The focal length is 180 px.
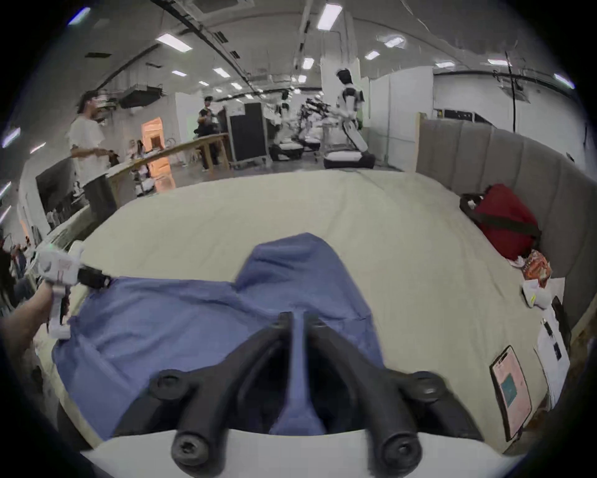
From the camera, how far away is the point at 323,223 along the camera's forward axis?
41.9 centimetres

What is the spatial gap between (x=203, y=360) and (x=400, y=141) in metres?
3.19

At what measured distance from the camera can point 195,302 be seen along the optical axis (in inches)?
9.57

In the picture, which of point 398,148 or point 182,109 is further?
point 182,109

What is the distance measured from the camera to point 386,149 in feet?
8.64

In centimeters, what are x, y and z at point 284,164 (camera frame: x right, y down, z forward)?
(-26.3, -145.2, 320.4)

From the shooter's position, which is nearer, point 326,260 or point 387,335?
point 387,335

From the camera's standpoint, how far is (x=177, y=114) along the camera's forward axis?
4.22 meters

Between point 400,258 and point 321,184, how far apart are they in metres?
0.47

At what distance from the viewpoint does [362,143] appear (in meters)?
2.04

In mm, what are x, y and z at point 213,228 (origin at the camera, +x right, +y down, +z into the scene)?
(-230, -29, 438)

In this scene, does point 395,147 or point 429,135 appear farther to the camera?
point 395,147

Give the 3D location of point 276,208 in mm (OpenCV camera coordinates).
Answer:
(-63, -89, 508)

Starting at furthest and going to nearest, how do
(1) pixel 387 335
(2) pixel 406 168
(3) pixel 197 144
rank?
(2) pixel 406 168, (3) pixel 197 144, (1) pixel 387 335

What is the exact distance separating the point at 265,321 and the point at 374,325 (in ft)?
0.47

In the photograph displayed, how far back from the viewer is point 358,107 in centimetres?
176.6

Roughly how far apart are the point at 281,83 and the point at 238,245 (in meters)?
8.15

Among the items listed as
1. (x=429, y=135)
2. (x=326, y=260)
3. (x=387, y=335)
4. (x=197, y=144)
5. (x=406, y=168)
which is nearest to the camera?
(x=387, y=335)

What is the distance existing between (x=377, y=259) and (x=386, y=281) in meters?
0.06

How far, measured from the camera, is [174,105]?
3979mm

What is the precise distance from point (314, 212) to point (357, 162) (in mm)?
1934

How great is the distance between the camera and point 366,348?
179 mm

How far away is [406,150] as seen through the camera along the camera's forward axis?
7.067 ft
